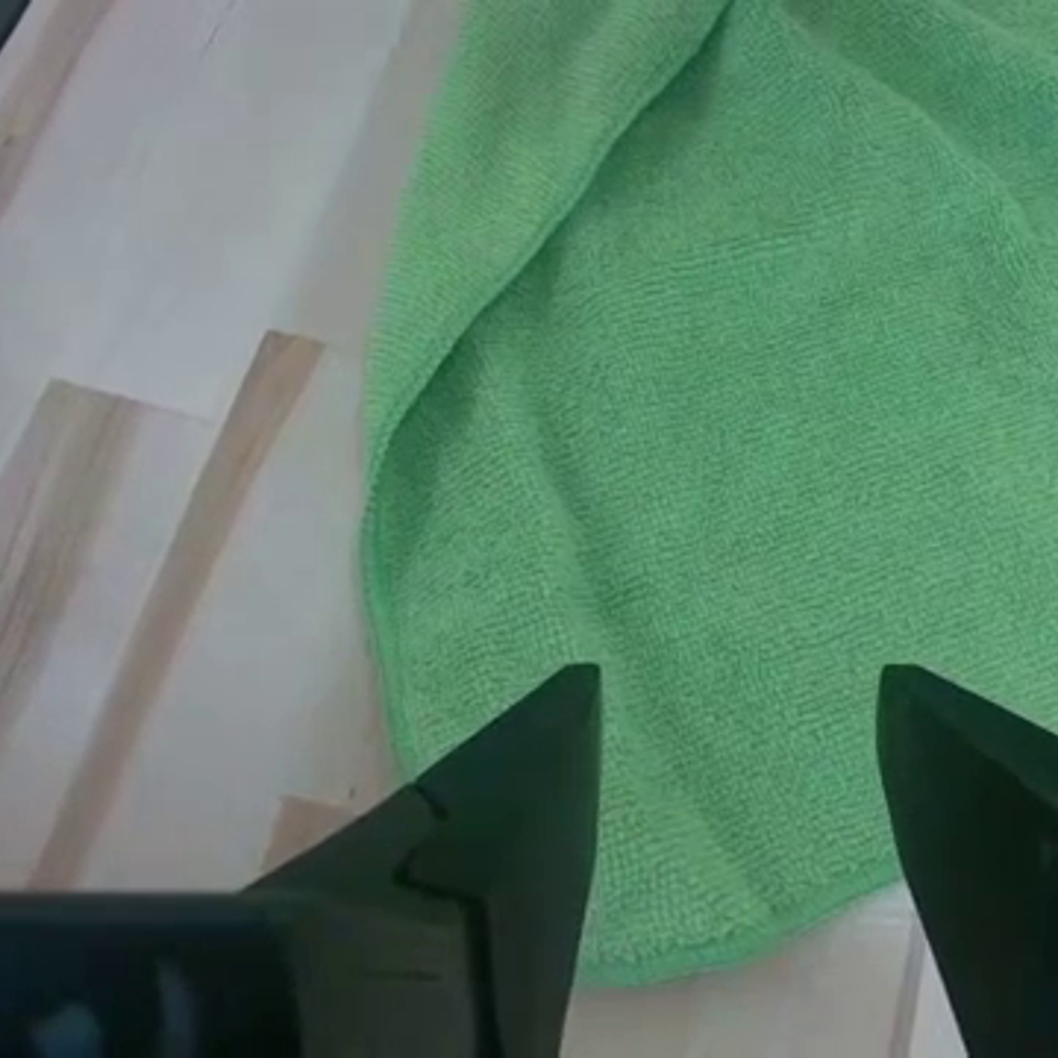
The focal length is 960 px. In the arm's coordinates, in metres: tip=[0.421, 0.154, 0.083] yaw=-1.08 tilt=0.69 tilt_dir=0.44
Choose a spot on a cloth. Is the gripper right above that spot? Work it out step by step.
Cloth: at (983, 339)
Spot straight below the gripper: (680, 771)
Offset right in the image ≈ 0.075 m
Offset up in the image ≈ 0.104 m
Image right, in the arm's axes = (cos(yaw), sin(yaw)) = (cos(-1.08), sin(-1.08)) = (0.471, -0.882)
Image up, in the arm's axes = (-sin(yaw), cos(yaw)) = (0.882, 0.471)
Move = offset right × image right + offset up × image up = 0.075 × (0.471, -0.882) + 0.104 × (0.882, 0.471) = (0.127, -0.017) m
Goal = tip + move = (0.421, 0.154) + (0.127, -0.017) = (0.548, 0.137) m
Length of the move = √(0.127² + (-0.017)²) = 0.128 m
Lined up (within 0.02 m)? 0.128 ≥ 0.02, so no
